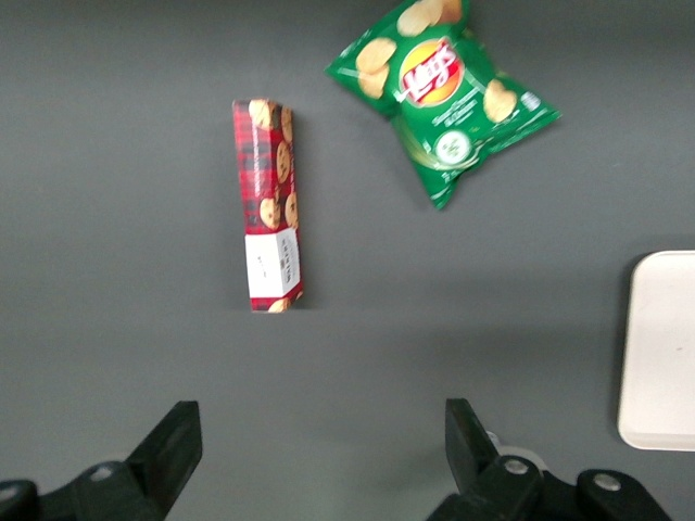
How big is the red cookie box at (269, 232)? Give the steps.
Actual span: about 23.4 cm
Endpoints: (261, 98), (274, 312)
Apparent span = sqrt((274 - 261)^2 + (312 - 98)^2) = 214 px
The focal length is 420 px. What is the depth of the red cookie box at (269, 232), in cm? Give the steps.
Depth = focal length * actual span / apparent span = 420 * 23.4 / 214 = 45.9 cm
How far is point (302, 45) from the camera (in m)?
0.505
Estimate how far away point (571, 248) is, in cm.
52.1
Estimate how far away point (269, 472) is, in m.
0.631
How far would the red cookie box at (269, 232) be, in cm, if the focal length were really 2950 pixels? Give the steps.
Depth = focal length * actual span / apparent span = 2950 * 23.4 / 214 = 322.6 cm
